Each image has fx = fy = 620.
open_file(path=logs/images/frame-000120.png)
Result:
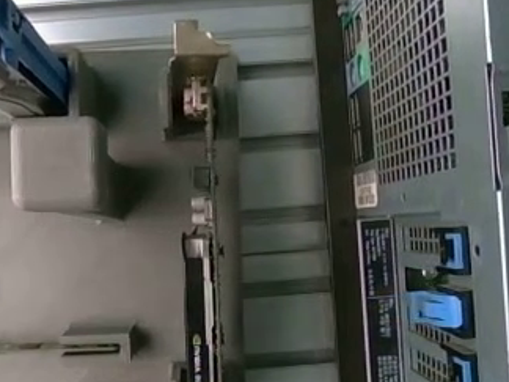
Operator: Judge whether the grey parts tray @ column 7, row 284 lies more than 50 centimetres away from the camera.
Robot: no
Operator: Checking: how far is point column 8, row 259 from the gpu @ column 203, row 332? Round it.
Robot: about 13 centimetres
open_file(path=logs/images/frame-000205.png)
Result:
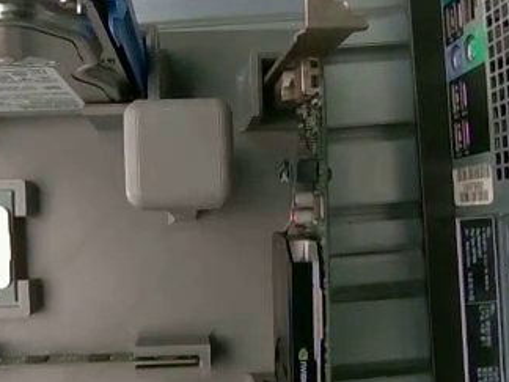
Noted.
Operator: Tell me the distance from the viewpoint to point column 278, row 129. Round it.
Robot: about 31 centimetres
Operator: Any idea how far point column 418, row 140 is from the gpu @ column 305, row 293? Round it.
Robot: about 11 centimetres
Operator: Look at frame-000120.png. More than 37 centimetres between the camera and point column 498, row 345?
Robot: no
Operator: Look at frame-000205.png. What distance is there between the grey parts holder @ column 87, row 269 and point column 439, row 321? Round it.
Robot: about 17 centimetres
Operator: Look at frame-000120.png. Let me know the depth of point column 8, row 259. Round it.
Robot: about 32 centimetres
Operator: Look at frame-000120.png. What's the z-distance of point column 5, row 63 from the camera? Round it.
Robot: about 21 centimetres
